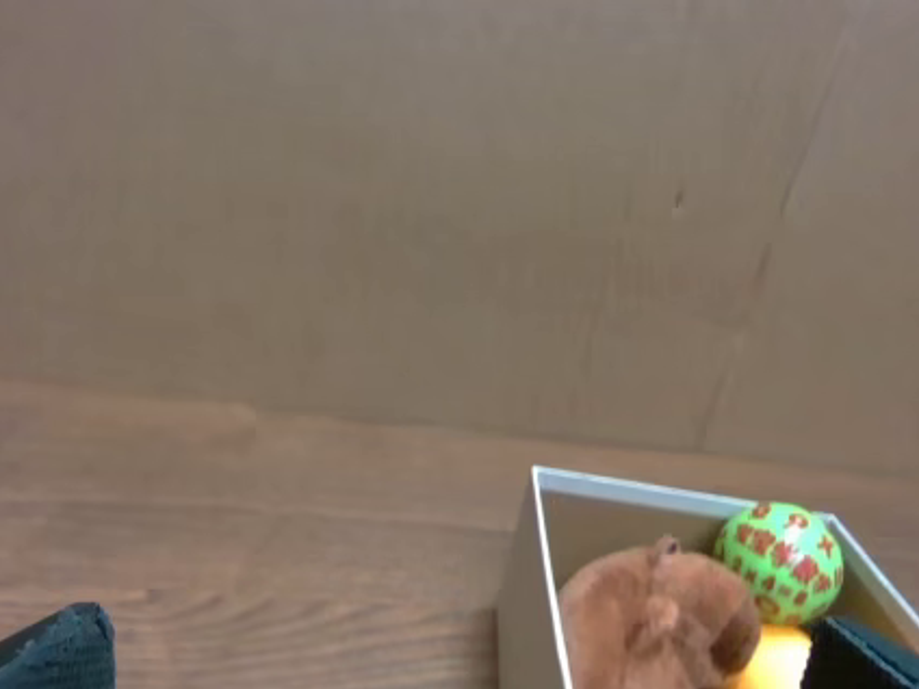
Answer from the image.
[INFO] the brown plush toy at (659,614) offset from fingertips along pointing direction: 17.3 cm.
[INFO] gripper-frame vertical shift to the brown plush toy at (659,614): 16.0 cm down.
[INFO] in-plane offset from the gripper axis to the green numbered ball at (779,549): 16.2 cm to the right and 16.0 cm down.
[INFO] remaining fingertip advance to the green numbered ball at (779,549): 22.0 cm.
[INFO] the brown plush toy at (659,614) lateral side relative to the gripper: Right.
